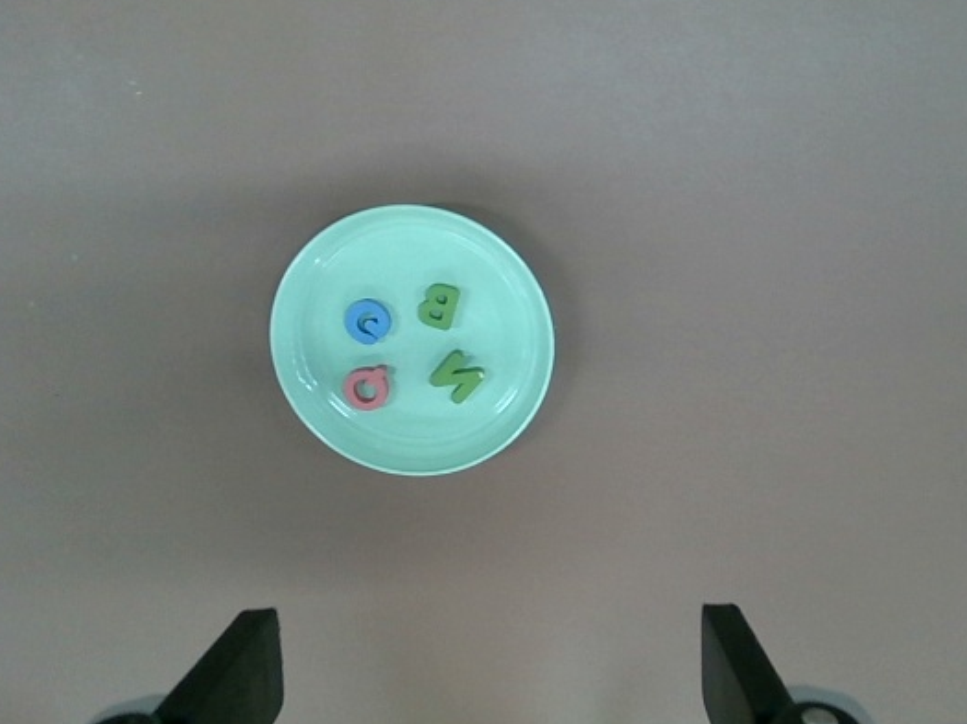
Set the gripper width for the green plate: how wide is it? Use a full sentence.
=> Side to side, the width of the green plate is about 7.7in.
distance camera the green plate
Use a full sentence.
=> The green plate sits 20.3in from the camera.
